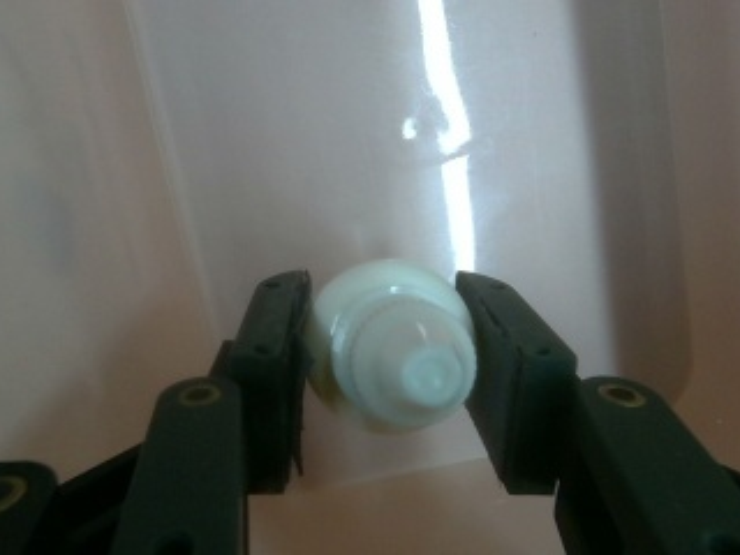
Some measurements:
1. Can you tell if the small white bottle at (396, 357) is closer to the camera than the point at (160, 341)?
yes
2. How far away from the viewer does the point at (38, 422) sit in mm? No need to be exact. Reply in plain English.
The camera is 153 millimeters from the point at (38, 422).
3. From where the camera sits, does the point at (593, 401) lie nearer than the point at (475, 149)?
yes
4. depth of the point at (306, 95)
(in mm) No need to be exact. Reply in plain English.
That's 143 millimeters.
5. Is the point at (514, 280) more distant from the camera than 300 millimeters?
no
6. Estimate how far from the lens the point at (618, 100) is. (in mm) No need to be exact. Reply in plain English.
151 millimeters.
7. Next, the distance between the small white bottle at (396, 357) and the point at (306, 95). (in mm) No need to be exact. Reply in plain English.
About 98 millimeters, straight-line.
